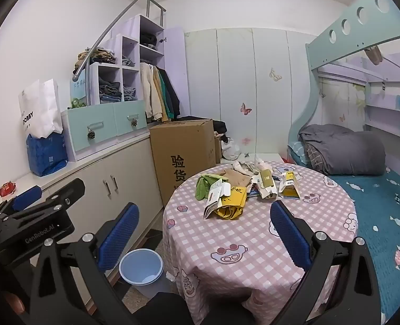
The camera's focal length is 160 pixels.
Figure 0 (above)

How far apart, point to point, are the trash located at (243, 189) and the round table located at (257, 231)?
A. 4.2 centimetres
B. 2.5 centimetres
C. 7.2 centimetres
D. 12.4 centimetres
D
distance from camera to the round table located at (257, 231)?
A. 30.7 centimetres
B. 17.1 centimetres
A
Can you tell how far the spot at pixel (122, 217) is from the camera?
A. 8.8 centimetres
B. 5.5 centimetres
A
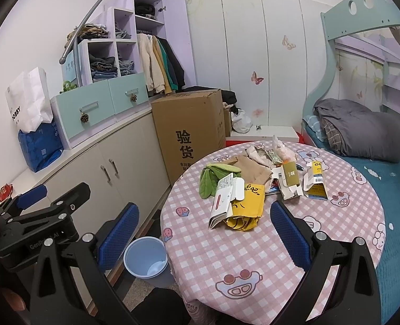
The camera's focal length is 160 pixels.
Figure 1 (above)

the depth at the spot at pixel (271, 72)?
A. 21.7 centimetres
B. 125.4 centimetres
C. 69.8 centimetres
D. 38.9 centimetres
B
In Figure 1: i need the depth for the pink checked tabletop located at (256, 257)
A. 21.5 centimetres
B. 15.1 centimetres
A
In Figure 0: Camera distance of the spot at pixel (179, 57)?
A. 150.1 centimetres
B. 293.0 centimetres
A
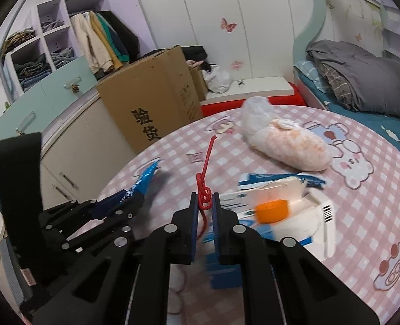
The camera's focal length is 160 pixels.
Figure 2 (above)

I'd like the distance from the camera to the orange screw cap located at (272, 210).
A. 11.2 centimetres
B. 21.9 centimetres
A
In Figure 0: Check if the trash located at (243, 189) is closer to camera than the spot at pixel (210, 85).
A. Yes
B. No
A
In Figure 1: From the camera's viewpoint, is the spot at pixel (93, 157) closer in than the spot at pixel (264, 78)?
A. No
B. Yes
B
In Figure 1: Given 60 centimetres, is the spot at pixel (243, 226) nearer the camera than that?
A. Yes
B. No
A
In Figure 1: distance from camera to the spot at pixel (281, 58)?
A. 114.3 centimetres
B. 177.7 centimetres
A
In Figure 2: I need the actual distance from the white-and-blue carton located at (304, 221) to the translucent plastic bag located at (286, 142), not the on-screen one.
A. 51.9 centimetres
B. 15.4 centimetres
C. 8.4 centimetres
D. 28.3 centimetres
C
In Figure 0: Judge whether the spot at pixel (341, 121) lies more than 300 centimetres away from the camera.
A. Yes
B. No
B
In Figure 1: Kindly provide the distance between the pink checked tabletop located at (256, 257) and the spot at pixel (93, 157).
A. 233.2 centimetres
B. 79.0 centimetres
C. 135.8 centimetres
B
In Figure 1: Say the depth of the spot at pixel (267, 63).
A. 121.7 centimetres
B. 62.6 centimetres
A
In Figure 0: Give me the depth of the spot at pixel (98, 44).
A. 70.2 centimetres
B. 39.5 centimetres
A
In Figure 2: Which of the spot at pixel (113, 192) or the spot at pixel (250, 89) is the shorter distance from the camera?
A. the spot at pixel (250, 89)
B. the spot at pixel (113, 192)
B
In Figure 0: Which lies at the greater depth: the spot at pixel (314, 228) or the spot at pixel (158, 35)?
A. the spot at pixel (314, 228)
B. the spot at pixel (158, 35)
B
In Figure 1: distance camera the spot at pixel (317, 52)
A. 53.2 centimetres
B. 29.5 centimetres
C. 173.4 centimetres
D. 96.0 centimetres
D
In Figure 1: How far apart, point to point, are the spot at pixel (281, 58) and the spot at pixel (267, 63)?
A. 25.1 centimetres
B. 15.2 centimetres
B
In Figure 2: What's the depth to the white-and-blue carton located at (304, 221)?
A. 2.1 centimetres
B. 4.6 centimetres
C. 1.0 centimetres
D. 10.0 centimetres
D
